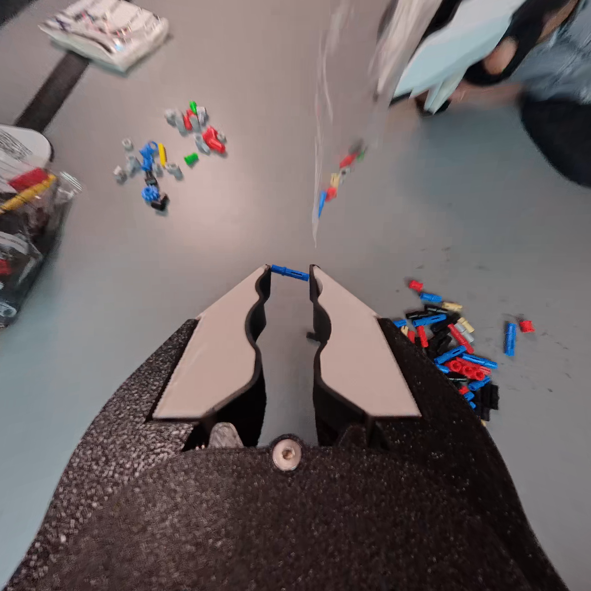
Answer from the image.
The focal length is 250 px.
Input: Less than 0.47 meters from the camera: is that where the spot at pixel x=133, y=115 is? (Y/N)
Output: Y
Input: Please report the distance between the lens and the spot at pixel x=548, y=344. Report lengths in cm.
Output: 18.5
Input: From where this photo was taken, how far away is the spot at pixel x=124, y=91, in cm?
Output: 24.8
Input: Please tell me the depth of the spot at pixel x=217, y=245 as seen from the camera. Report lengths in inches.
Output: 7.9
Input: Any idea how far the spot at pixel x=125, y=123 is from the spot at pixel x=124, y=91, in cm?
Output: 4.3
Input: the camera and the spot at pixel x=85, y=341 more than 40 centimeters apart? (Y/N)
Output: N
